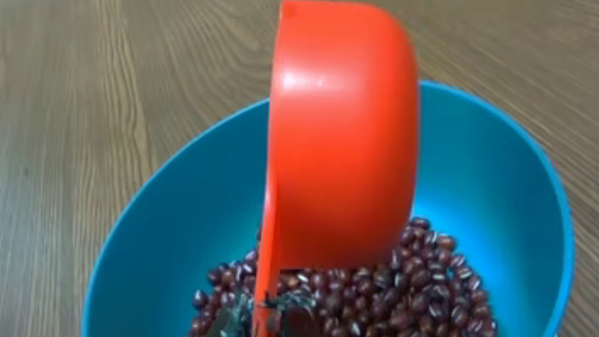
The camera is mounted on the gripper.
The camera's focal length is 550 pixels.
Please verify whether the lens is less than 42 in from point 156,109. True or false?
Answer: True.
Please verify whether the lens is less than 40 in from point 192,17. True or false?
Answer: True.
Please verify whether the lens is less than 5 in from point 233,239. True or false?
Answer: False.
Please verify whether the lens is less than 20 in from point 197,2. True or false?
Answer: False.
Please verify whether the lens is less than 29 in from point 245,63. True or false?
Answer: True.
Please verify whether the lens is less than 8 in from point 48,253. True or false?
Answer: False.
